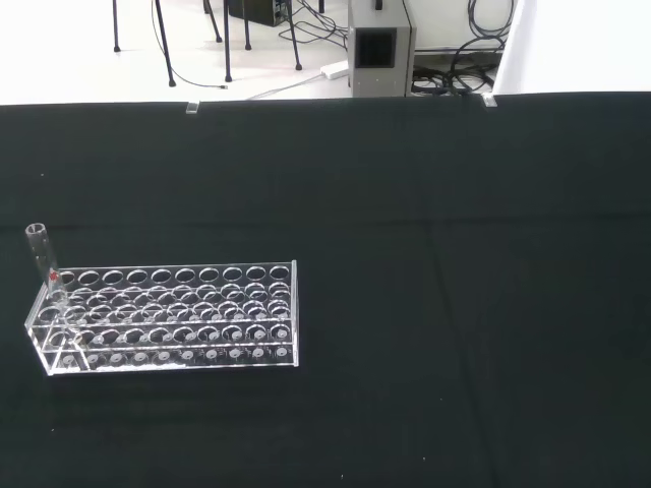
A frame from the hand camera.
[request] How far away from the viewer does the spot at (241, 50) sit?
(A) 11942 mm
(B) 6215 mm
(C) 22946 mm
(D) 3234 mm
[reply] (D)
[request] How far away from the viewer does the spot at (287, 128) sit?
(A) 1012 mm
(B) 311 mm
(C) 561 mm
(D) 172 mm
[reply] (A)
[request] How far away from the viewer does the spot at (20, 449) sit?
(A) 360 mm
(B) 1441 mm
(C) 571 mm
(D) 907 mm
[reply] (C)
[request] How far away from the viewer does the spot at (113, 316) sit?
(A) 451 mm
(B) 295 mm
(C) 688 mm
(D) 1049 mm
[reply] (C)
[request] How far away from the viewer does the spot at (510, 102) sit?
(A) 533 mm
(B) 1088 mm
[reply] (B)
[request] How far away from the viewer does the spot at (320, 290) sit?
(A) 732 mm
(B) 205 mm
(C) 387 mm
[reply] (A)
